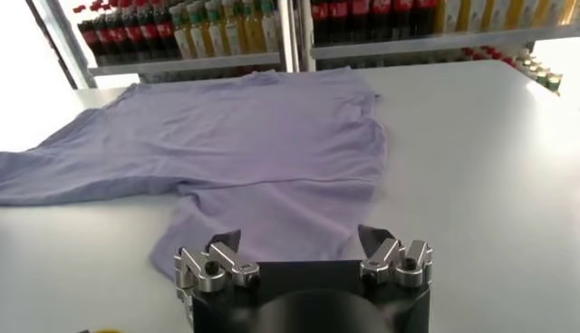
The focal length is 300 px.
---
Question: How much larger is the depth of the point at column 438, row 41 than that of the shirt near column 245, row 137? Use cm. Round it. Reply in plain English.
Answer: It's 56 centimetres farther away.

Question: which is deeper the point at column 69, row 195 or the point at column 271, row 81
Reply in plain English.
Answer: The point at column 271, row 81 is more distant.

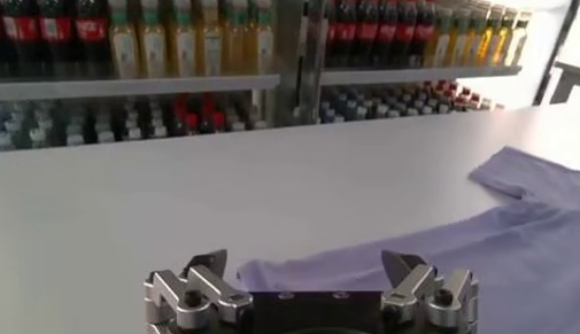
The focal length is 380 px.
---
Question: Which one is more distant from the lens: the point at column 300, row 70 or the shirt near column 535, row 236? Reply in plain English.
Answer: The point at column 300, row 70 is further away.

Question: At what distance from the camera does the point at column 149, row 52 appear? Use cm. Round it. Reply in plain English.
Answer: Roughly 93 centimetres from the viewpoint.

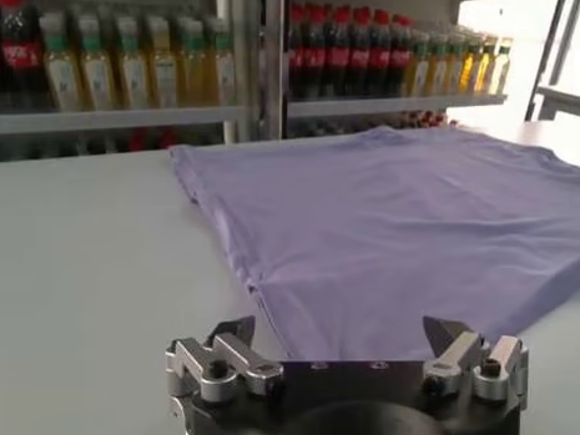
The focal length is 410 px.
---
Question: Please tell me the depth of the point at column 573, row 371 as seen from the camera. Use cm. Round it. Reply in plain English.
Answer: Estimated at 24 centimetres.

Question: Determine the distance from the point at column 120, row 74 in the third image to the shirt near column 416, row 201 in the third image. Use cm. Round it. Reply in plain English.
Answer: 81 centimetres

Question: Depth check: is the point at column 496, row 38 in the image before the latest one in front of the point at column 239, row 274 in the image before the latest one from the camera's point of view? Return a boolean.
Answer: false

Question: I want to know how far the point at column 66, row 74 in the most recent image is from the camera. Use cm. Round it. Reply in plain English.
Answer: Looks like 93 centimetres.

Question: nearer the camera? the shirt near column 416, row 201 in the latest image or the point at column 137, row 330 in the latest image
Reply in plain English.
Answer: The point at column 137, row 330 in the latest image, I think.

